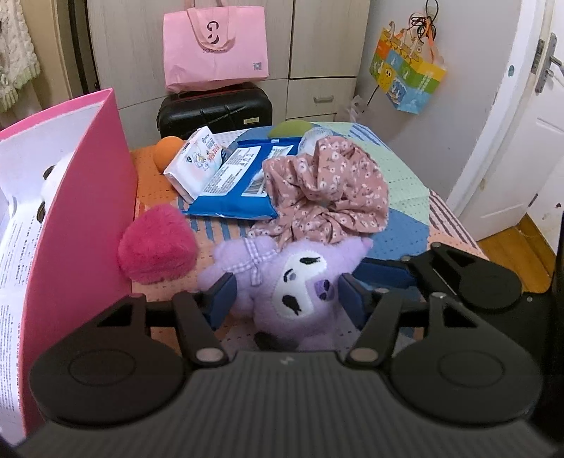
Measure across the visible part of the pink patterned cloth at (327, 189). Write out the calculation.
Real size ≈ 9.6 cm
Edges: (269, 195), (387, 184)
Size in the image = √((387 - 269)² + (195 - 184)²) = 119 px
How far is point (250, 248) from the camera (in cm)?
17.5
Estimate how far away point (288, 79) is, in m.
0.96
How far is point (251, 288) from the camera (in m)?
0.16
